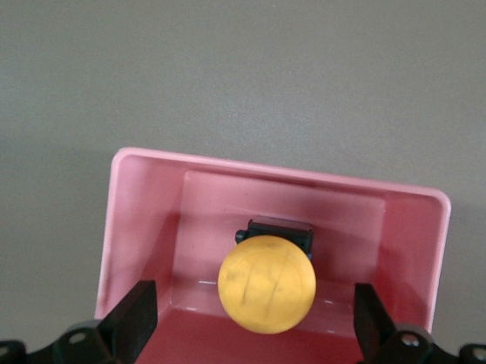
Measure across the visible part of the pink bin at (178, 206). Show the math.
Real size ≈ 14.1 cm
Edge pixels: (103, 257), (434, 301)
Size in pixels = sqrt((434 - 103)^2 + (301 - 257)^2) = 334 px
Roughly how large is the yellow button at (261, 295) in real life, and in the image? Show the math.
Real size ≈ 3.8 cm
Edge pixels: (245, 328), (288, 241)
Size in pixels = sqrt((288 - 245)^2 + (328 - 241)^2) = 97 px
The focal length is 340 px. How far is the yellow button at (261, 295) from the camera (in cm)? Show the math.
Distance from the camera = focal length * real size / size in pixels = 340 * 3.8 / 97 = 13.3 cm
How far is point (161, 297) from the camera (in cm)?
20.3
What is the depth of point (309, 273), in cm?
13.0
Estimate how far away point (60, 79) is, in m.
0.217
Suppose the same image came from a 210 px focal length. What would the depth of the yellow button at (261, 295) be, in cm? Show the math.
Distance from the camera = focal length * real size / size in pixels = 210 * 3.8 / 97 = 8.2 cm
